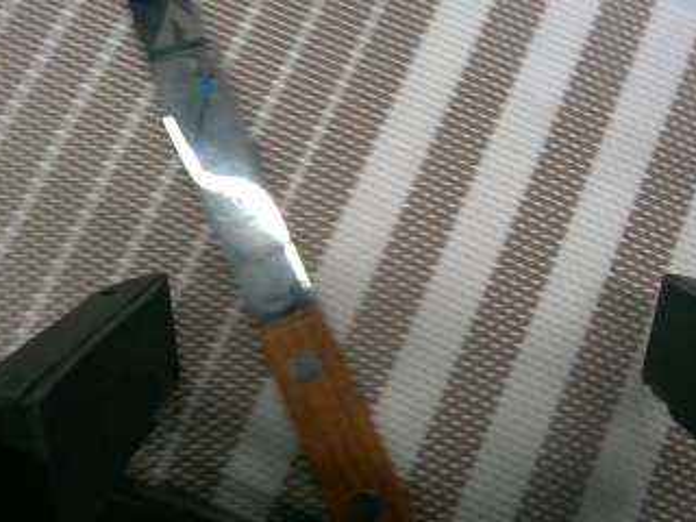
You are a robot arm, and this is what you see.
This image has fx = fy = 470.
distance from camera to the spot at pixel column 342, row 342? 0.097 m.
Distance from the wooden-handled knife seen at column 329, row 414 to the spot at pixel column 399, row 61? 0.077 m.
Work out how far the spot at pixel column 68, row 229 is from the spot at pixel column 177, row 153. 0.028 m.
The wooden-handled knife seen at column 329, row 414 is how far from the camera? 0.091 m.
